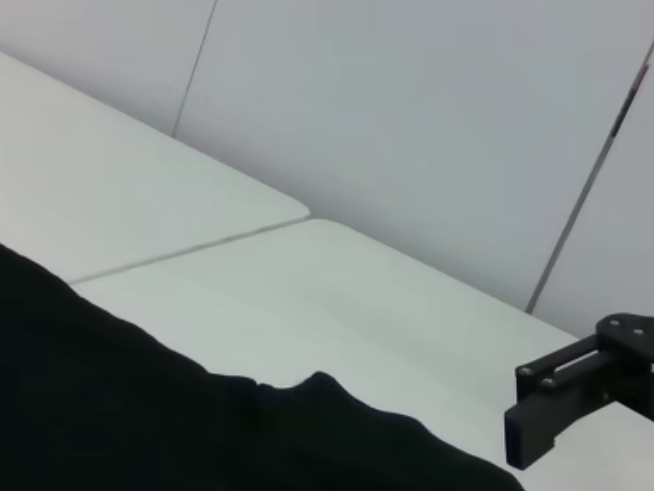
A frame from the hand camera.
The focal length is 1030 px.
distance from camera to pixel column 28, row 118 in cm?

~85.9 cm

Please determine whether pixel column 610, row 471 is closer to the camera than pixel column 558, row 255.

Yep

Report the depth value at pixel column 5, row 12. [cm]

~103.0 cm

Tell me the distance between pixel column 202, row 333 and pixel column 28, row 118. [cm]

~35.3 cm

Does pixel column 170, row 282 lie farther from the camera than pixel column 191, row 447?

Yep

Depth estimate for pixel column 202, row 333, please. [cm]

~60.1 cm

